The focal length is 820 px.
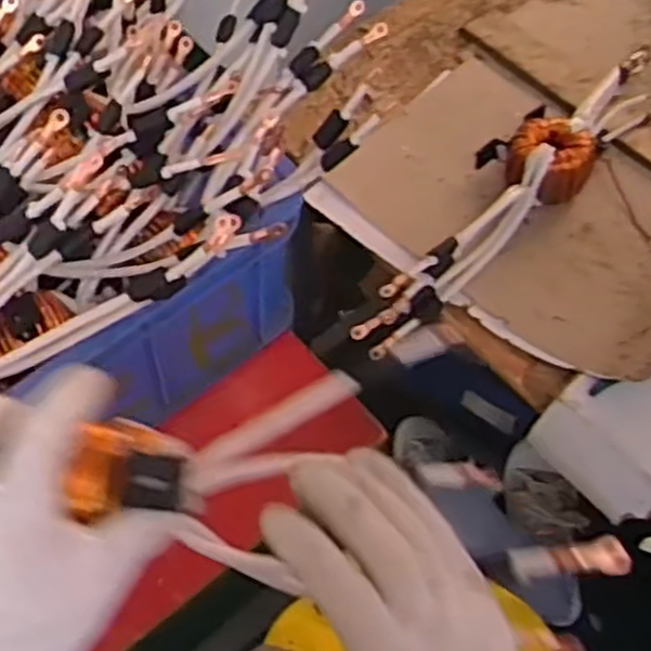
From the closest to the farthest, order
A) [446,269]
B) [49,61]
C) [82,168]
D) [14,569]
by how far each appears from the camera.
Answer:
[14,569], [82,168], [49,61], [446,269]

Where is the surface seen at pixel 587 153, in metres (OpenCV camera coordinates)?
(0.269, -0.178, 0.874)

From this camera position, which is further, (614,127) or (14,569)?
(614,127)

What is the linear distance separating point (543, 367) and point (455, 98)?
375mm

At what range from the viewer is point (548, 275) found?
2.842 ft

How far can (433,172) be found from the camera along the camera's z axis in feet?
3.073

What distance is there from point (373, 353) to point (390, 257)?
12.4 cm

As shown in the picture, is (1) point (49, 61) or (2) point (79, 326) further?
(1) point (49, 61)

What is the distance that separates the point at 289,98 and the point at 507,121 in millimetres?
312

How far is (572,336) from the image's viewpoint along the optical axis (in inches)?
31.75

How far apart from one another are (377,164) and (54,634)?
28.81 inches

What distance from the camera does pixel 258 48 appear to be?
68.3 cm

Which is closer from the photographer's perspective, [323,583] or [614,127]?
[323,583]

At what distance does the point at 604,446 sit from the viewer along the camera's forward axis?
2.413ft

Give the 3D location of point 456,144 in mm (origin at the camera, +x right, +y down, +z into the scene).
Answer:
(147, -205, 943)

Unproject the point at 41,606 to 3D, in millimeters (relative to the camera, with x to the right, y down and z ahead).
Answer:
(-118, 117, 335)

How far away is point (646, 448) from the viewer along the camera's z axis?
0.734 m

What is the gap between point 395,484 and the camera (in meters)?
0.394

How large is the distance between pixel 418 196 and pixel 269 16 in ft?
1.097

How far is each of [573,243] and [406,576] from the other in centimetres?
61.1

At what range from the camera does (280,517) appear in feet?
1.172

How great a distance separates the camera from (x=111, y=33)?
72.9 cm

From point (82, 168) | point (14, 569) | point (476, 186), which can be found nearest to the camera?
point (14, 569)
